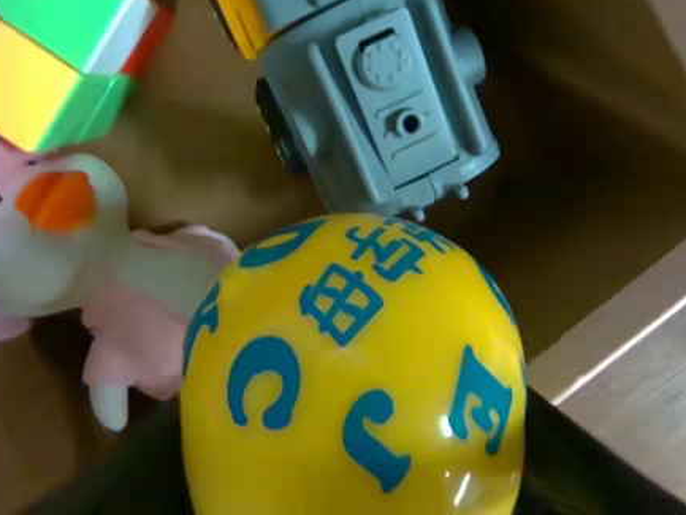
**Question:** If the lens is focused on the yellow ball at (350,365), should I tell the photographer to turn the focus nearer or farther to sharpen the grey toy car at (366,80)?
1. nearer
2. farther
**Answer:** 2

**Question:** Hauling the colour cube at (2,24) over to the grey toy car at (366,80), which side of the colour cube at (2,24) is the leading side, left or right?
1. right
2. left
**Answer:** 1

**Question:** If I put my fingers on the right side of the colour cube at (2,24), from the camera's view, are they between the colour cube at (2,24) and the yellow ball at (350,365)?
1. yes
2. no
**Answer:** 1

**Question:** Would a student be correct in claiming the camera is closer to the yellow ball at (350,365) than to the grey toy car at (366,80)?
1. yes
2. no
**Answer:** 1

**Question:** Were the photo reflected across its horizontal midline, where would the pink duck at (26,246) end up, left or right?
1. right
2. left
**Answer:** 2

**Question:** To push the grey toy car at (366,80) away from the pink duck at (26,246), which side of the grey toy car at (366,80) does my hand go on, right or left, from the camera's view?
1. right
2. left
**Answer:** 2

